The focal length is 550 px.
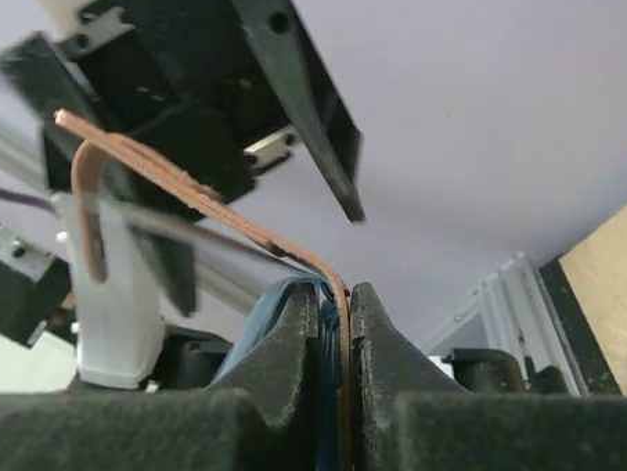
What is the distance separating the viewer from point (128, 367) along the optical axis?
0.433 metres

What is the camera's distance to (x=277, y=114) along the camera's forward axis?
9.98 inches

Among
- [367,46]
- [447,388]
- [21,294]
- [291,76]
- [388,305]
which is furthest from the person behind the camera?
[21,294]

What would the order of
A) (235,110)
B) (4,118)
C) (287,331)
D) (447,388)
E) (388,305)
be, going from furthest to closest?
(388,305) → (4,118) → (235,110) → (287,331) → (447,388)

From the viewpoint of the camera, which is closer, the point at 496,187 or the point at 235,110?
the point at 235,110

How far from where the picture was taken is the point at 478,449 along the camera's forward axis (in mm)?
32

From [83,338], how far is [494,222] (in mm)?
507

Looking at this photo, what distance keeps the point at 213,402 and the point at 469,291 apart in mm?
775

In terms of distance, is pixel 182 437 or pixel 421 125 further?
pixel 421 125

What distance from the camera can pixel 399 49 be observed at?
587 millimetres

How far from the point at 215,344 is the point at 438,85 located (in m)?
0.368

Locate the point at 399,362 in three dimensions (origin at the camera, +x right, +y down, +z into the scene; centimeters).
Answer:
(1.4, 2.1, 9.0)

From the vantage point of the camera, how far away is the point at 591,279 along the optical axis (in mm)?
605

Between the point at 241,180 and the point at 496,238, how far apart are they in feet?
1.770

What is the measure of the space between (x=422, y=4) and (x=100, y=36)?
42.1 cm

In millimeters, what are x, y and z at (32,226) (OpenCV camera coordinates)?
(-483, -16, 954)

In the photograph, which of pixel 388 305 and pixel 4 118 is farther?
pixel 388 305

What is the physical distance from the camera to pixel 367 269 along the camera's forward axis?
0.765 m

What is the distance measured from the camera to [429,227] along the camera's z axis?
716 mm

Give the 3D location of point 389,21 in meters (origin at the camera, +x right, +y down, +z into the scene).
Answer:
(0.081, -0.227, 0.572)

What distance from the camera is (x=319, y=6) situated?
1.872 ft

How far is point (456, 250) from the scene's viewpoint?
2.398ft

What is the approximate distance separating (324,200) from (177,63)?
0.486 metres
